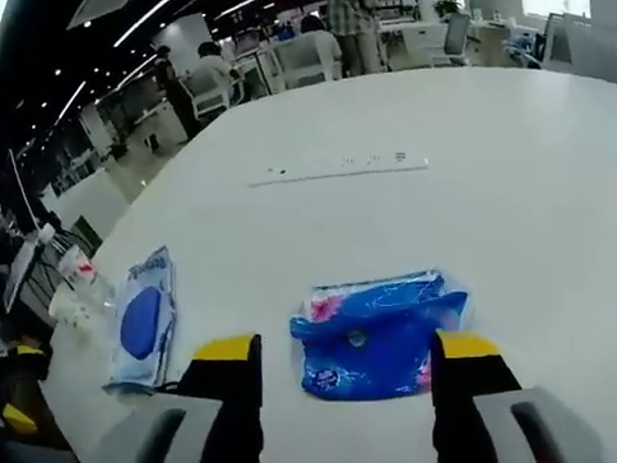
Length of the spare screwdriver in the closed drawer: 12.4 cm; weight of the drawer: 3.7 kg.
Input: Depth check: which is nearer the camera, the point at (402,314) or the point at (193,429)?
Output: The point at (193,429).
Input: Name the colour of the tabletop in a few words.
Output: White
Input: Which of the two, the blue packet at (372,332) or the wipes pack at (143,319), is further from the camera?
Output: The wipes pack.
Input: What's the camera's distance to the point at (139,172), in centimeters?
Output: 376.9 cm.
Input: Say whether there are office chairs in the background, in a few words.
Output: Yes, there are.
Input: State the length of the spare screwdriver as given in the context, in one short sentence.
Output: The spare screwdriver is 12.4 cm long.
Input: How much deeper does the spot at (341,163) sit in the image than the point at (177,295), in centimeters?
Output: 9.8 cm.
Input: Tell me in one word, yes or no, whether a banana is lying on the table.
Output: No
